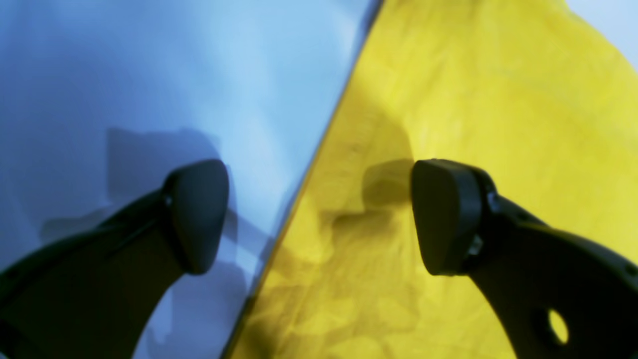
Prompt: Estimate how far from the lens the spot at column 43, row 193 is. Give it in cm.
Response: 11.9 cm

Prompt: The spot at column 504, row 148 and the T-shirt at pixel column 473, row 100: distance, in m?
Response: 0.027 m

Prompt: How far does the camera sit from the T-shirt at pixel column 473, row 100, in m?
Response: 0.124 m

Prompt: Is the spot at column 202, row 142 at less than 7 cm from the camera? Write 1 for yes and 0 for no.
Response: 0

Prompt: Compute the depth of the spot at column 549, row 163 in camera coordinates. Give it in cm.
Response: 12.9 cm

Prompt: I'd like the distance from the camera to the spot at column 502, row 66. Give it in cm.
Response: 12.3 cm

